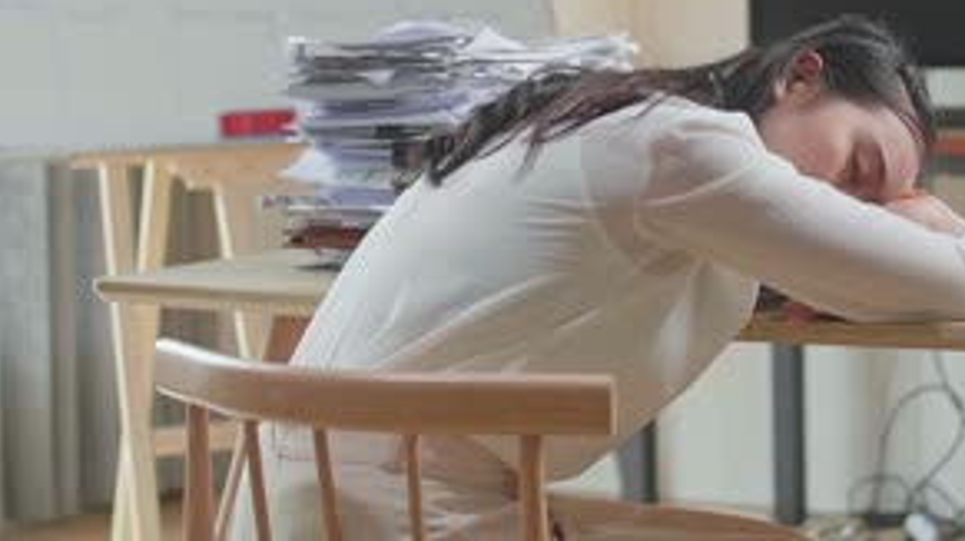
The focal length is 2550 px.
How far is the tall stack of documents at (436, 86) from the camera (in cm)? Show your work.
Edge pixels: (293, 244), (613, 35)
Physical size: about 40.1 cm
Apparent size = sqrt((613 - 293)^2 + (244 - 35)^2) = 382 px
Depth = focal length * physical size / apparent size = 2550 * 40.1 / 382 = 267.7 cm
